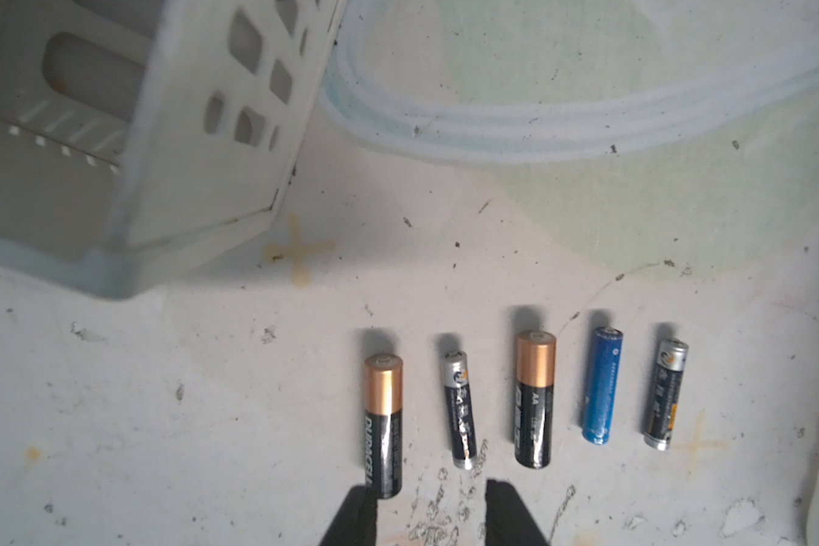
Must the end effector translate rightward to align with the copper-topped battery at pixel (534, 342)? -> Yes
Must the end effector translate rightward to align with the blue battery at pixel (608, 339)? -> Yes
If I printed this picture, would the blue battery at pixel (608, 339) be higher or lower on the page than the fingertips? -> The blue battery at pixel (608, 339) is higher in the picture.
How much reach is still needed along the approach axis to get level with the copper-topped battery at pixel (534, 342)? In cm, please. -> Roughly 5.5 centimetres ahead of the tips.
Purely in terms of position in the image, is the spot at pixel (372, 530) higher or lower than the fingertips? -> The spot at pixel (372, 530) is lower in the image.
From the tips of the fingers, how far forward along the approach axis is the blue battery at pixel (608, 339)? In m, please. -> 0.061 metres or so.
